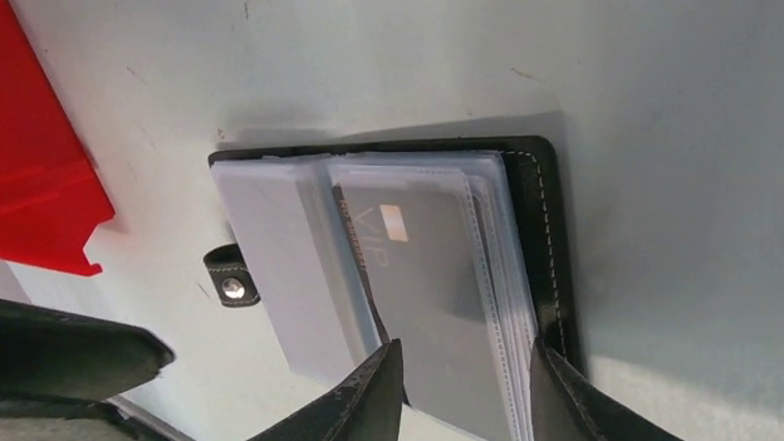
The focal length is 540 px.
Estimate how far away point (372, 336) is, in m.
0.194
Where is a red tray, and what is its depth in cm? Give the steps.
Pixel: (8, 168)
Opposite edges: (24, 32), (24, 264)
Size in the image = 264 - 32 = 232 px
Real size ≈ 12.1 cm
Depth = focal length × real size / size in the image = 540 × 12.1 / 232 = 28.2 cm
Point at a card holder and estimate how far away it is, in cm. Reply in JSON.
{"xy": [552, 243], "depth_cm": 13.2}
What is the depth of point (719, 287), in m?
0.119
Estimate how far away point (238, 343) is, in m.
0.302
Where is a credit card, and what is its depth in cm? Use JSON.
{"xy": [435, 288], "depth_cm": 15.8}
